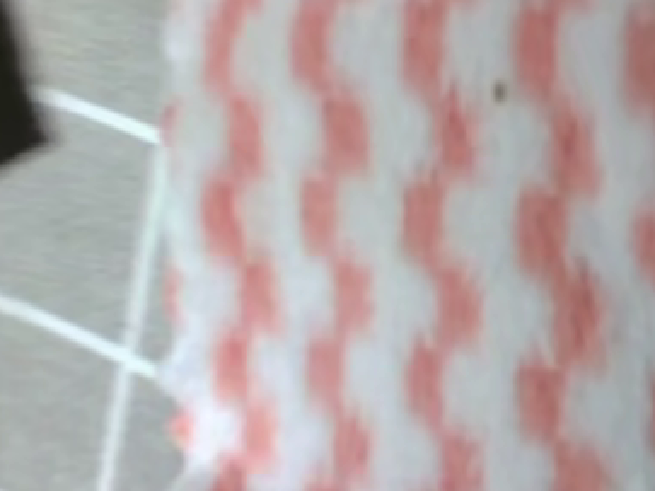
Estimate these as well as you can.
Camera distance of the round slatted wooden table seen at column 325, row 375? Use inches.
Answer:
I can't answer that: there isn't a round slatted wooden table in the photo.
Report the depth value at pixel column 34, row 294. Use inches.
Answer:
About 7.2 inches.
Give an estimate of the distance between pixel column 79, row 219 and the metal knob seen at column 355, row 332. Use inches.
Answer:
I don't see any metal knob in this image.
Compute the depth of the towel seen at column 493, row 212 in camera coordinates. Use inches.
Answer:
About 5.7 inches.
